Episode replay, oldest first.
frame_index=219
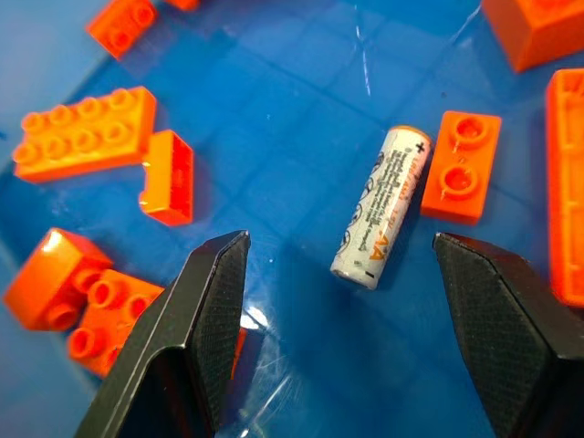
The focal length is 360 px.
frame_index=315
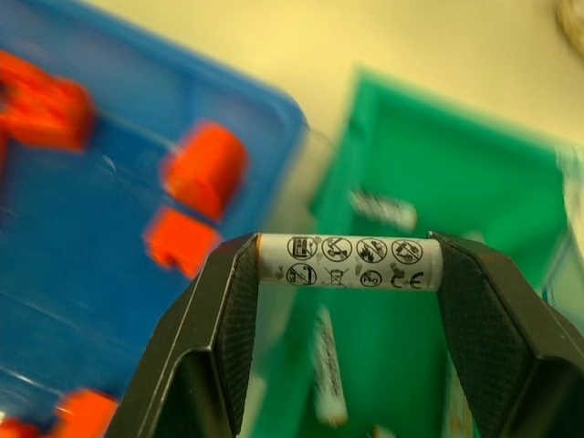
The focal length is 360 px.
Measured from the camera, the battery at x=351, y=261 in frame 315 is 9.2 cm away.
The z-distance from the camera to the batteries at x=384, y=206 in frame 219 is 10.8 cm.
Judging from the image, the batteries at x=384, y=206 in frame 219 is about 5.2 cm long.
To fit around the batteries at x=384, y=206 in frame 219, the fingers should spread 1.4 cm.
